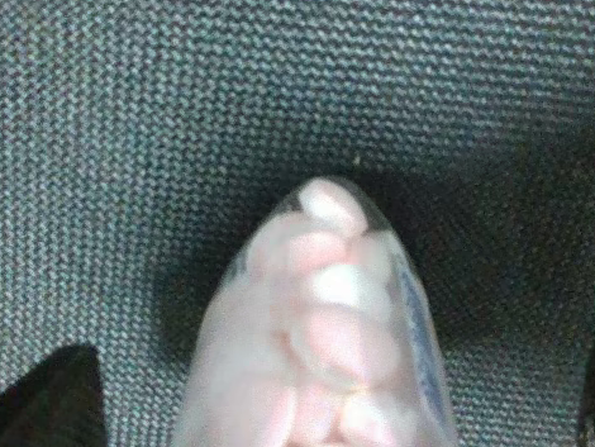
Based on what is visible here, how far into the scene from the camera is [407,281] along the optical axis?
0.112 meters

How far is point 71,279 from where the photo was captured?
134mm

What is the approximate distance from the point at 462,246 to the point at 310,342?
0.155ft

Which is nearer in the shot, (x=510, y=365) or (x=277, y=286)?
(x=277, y=286)

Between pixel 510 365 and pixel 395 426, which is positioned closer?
pixel 395 426

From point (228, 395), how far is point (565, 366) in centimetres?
7.4

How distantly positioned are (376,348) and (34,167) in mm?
66

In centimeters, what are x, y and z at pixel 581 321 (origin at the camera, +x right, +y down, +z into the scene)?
(5.0, 1.7, 13.4)

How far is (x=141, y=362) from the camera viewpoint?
142 millimetres

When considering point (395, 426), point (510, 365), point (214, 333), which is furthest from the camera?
point (510, 365)

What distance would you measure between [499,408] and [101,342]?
0.244ft

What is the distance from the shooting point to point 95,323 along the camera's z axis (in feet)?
0.454

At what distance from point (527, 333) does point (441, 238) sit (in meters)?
0.025

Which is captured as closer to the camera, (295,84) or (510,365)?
(295,84)

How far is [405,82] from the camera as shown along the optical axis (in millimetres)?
116

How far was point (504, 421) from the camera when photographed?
5.72 inches

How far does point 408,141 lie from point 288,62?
0.023 metres

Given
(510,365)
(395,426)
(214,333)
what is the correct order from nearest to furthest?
(395,426) < (214,333) < (510,365)

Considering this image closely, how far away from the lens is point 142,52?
0.378 feet

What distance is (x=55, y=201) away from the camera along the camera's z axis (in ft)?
0.418

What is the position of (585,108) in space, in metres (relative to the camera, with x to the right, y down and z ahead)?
(0.044, -0.018, 0.117)

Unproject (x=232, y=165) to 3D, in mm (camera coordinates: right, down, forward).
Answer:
(-10, -9, 123)

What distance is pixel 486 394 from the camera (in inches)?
5.62
